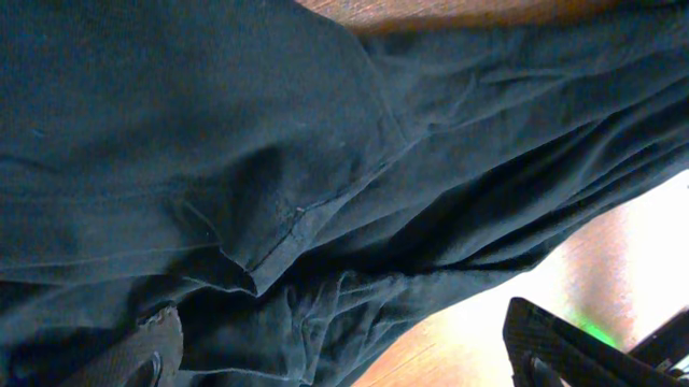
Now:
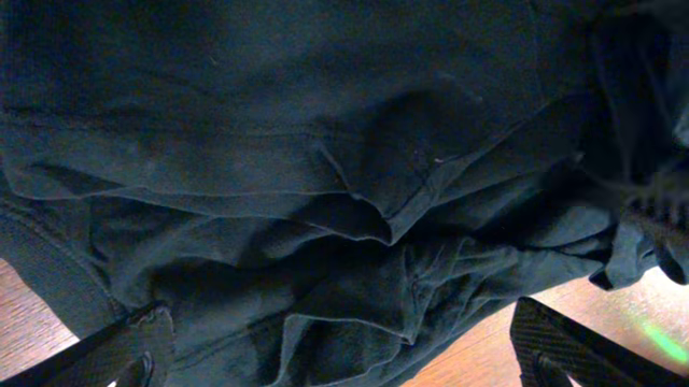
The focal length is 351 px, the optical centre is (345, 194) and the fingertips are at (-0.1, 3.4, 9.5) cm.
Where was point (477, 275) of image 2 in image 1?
[374, 303]
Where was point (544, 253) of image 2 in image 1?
[436, 274]
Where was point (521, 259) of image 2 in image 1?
[410, 285]
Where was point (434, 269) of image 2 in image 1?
[317, 307]
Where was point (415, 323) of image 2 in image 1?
[307, 362]
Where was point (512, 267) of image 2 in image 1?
[404, 292]
